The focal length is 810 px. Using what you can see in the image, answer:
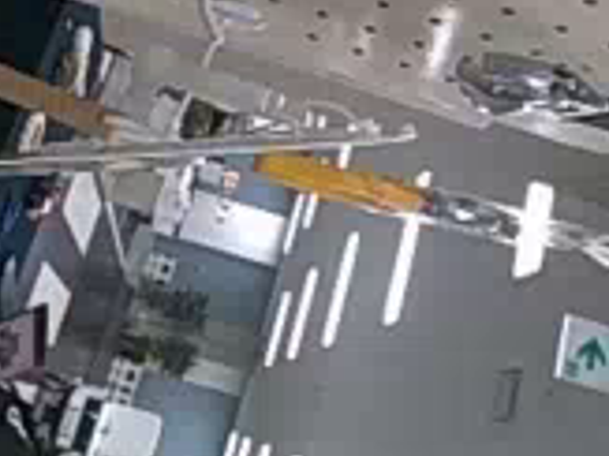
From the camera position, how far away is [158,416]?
6513mm

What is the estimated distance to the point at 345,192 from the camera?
0.446m

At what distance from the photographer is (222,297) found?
670.4cm

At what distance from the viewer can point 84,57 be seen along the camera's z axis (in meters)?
1.793

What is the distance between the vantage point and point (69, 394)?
6429 mm

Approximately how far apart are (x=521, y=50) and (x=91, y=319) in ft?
20.998

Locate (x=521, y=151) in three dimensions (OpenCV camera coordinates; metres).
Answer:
(1.024, -0.369, 3.879)

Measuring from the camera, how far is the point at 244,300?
673.2 cm

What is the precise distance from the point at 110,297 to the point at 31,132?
506.4 cm

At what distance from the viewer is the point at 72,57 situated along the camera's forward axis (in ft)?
5.748

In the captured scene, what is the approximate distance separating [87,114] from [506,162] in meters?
3.604

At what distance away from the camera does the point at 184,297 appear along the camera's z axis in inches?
262.05

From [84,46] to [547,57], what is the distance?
1.500 metres

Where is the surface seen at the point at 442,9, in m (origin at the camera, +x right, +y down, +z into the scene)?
(0.072, -0.114, 0.420)

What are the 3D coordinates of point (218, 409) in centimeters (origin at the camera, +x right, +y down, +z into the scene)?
(-69.7, 144.7, 656.7)

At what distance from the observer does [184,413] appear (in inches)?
257.26

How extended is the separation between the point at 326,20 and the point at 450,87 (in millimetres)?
96
